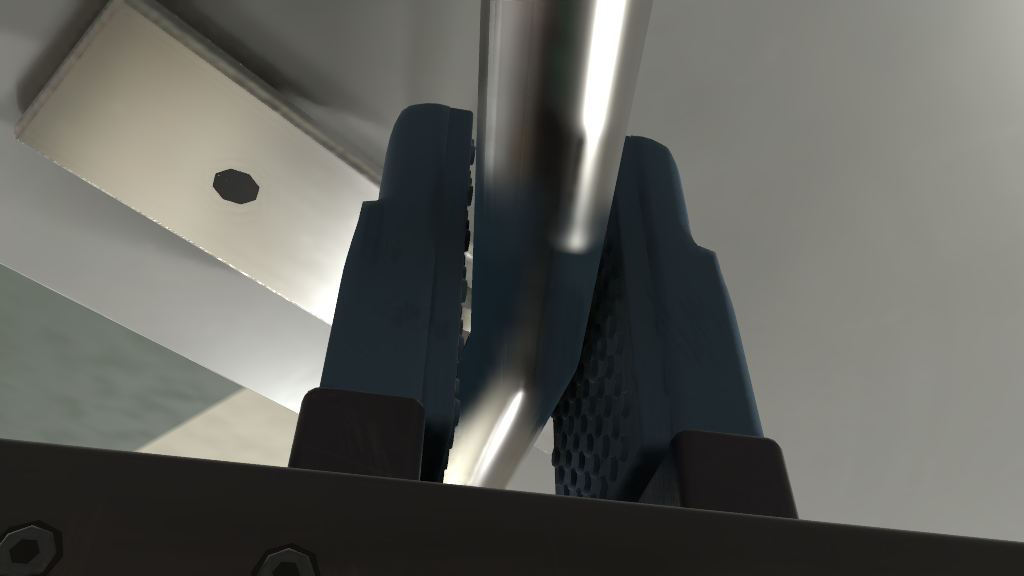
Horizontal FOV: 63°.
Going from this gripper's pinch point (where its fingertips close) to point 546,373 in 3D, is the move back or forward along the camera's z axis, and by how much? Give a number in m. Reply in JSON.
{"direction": "back", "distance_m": 0.026}

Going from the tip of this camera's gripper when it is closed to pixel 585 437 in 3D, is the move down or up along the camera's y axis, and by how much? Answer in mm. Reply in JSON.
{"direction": "down", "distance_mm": 30}

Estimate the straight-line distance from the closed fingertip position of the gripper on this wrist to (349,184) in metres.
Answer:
0.04

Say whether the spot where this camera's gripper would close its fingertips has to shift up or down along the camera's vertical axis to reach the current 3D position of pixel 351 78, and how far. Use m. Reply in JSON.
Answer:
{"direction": "up", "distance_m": 0.026}

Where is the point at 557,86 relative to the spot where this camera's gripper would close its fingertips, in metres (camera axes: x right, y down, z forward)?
(0.004, -0.008, -0.053)

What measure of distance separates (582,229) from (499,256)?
1.0 centimetres

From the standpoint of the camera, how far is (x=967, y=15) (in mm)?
140

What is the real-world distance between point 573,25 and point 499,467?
6.8 cm

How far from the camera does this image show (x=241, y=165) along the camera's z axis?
156 millimetres

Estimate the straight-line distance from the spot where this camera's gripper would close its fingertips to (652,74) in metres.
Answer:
0.04

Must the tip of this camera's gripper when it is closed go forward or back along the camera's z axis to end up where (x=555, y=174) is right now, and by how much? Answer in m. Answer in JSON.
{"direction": "back", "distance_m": 0.047}

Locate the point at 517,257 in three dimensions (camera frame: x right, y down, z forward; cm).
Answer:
(0.1, -0.3, 9.2)

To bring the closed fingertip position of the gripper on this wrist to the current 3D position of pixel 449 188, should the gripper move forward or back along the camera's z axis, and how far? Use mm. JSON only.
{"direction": "back", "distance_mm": 27}

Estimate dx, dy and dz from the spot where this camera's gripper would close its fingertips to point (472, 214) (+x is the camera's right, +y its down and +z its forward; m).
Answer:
(-0.009, -0.004, 0.041)

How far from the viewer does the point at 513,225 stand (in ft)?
0.29

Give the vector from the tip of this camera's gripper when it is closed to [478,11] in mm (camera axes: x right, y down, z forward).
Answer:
(-6, -35, 8)

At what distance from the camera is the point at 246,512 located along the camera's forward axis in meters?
0.06

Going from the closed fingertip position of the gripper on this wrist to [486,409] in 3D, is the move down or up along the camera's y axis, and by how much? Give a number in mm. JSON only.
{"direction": "down", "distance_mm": 27}

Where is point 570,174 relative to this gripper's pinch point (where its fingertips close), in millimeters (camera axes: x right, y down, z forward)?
(5, 0, -46)
